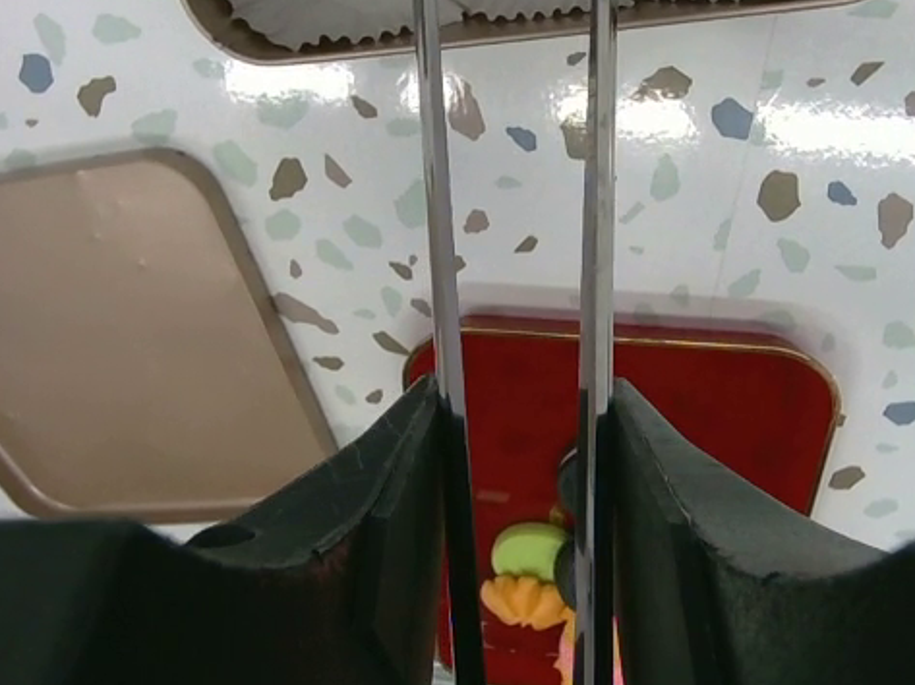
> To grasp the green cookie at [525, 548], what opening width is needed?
I'd estimate 3.1 cm.
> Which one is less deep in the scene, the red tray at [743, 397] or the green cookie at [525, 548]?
The red tray is nearer.
